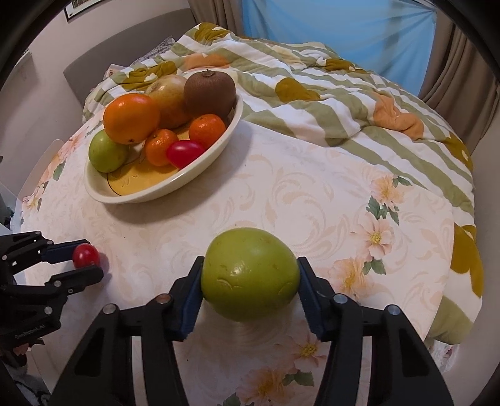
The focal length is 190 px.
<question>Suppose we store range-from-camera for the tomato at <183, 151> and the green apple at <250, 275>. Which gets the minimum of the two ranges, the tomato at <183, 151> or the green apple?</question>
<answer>the green apple</answer>
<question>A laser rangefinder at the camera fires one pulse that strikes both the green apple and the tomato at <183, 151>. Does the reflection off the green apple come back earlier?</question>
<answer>yes</answer>
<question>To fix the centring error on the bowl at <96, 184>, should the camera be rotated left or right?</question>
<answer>left</answer>
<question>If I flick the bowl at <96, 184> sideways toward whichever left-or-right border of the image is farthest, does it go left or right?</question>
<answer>right</answer>
